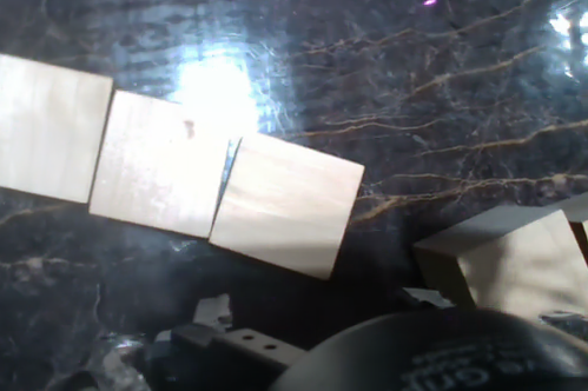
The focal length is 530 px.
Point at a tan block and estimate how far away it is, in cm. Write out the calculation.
Position in the image: (160, 167)
Opposite edges: (148, 225), (175, 104)
Size in the image = √((175 - 148)² + (225 - 104)²) = 124 px
Real size ≈ 4.9 cm
Depth = focal length · real size / size in the image = 530 · 4.9 / 124 = 20.9 cm
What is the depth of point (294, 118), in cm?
26.0
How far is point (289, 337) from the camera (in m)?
0.260
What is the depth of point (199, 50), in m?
0.258
